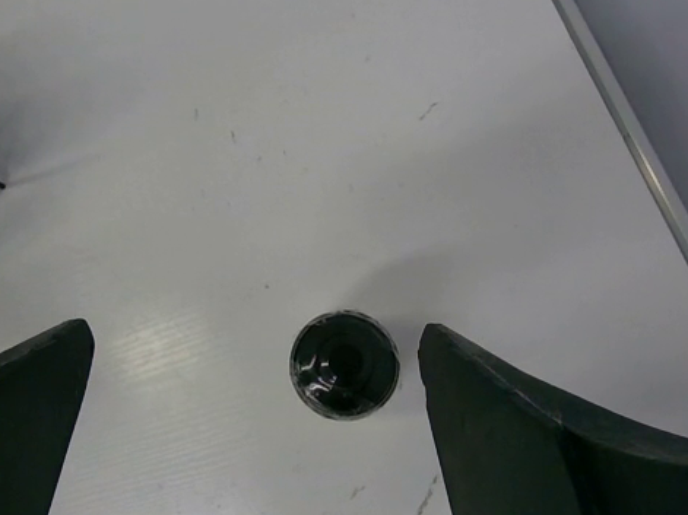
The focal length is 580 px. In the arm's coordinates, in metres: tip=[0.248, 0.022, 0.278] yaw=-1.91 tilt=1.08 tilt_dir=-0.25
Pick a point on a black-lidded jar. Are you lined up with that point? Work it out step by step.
Black-lidded jar: pixel (344, 362)
Where the gripper would land if lowered straight down: (314, 359)
Gap right in the image ~ 0.016 m
Gap up in the image ~ -0.002 m
Image right, in the arm's axes = (cos(yaw), sin(yaw)) = (cos(-1.91), sin(-1.91)) = (-0.333, -0.943)
Image up, in the arm's axes = (-sin(yaw), cos(yaw)) = (0.943, -0.333)
Move = gap right * image right + gap up * image up = 0.016 * (-0.333, -0.943) + (-0.002) * (0.943, -0.333) = (-0.007, -0.014) m
New position = tip + move = (0.248, 0.022) + (-0.007, -0.014) = (0.241, 0.008) m
Length of the move = sqrt((-0.007)**2 + (-0.014)**2) = 0.016 m
Lined up (within 0.02 m)? 0.016 < 0.02, so yes
